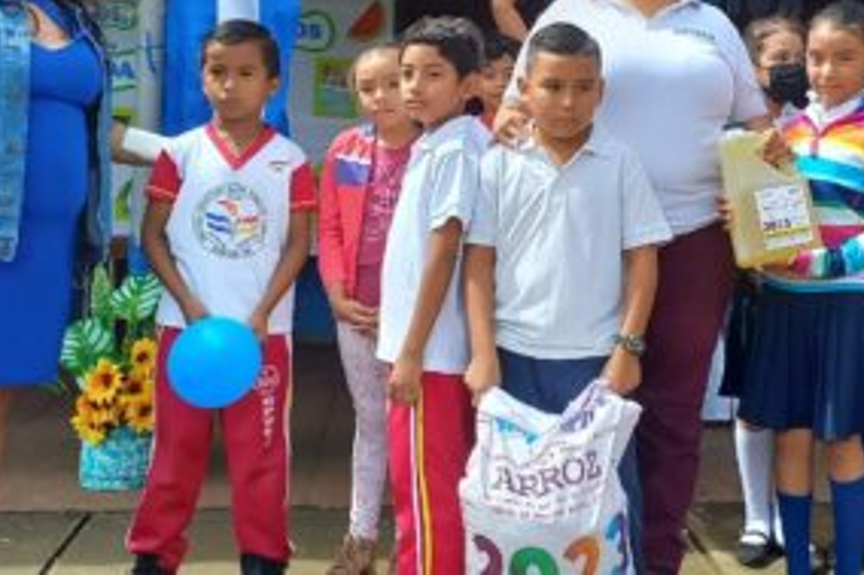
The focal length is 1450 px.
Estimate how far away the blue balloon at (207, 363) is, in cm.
347.7
